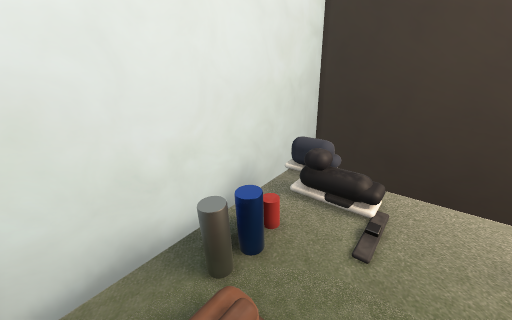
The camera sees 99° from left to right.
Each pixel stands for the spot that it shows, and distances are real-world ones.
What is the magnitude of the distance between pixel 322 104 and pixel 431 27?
1.059 m

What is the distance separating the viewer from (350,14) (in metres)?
2.025

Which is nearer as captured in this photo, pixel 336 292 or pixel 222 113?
pixel 336 292

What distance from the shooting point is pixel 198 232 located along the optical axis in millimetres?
921

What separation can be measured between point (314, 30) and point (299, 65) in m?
0.397

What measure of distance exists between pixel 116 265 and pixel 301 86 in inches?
77.95

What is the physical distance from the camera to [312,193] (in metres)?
1.103

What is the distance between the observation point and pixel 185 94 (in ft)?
3.966

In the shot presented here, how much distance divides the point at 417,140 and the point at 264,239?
1.924 meters

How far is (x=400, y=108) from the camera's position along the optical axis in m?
2.012

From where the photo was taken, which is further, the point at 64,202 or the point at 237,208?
the point at 64,202

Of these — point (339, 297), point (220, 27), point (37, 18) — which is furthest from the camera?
point (220, 27)

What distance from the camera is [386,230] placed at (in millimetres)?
889

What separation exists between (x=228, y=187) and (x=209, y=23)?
1056mm

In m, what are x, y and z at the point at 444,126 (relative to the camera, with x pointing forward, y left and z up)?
(1.855, -1.587, 0.282)

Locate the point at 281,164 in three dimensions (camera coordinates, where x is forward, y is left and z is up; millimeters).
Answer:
(2176, -252, -44)

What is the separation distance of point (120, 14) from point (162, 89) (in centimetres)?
32.8

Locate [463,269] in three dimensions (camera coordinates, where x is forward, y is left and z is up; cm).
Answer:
(71.2, -67.0, -35.4)

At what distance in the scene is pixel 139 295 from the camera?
67.2cm

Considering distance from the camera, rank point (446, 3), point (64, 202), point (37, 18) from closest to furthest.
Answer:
point (37, 18) → point (64, 202) → point (446, 3)

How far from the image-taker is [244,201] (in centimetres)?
70.6

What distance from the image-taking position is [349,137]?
239.5 centimetres

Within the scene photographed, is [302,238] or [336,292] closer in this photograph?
[336,292]
